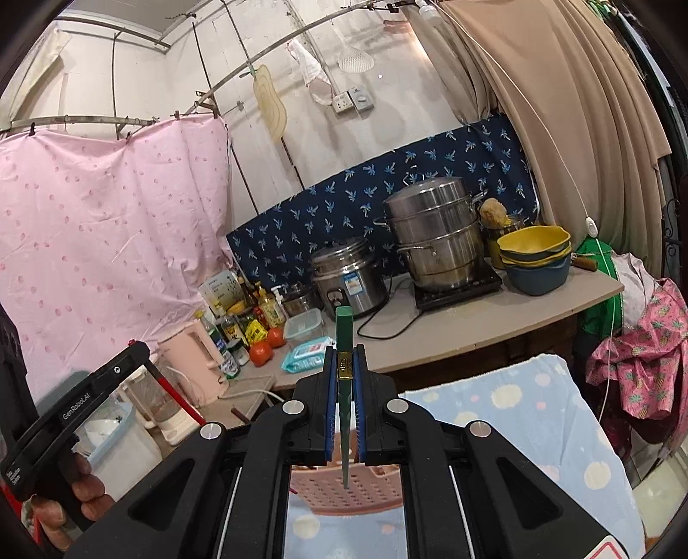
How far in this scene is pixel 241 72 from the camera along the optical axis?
3.133 feet

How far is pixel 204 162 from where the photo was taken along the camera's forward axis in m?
1.07

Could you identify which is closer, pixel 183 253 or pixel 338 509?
pixel 338 509

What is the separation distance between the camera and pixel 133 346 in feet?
0.52

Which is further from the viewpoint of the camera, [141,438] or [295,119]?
[295,119]

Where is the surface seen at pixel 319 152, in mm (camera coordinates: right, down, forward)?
(-125, -643, 1141)

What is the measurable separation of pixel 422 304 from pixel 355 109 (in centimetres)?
92.3

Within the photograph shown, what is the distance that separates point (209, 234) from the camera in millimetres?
1116

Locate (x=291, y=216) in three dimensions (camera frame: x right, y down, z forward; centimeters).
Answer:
(-24.6, -32.9, 116.5)

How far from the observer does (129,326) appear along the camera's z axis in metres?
0.67

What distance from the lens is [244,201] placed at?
4.246 feet

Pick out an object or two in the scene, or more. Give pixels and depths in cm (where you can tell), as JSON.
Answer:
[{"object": "light blue dotted cloth", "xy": [516, 425], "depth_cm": 34.0}, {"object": "green chopstick", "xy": [344, 387]}]

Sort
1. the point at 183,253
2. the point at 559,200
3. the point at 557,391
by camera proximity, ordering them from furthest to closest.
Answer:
the point at 183,253, the point at 559,200, the point at 557,391

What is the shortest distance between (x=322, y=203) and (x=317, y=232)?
134 mm

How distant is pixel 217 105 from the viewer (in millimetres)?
1101

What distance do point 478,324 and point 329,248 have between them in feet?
1.89

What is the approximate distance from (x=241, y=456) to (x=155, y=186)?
1236 mm

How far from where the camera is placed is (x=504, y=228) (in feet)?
2.58
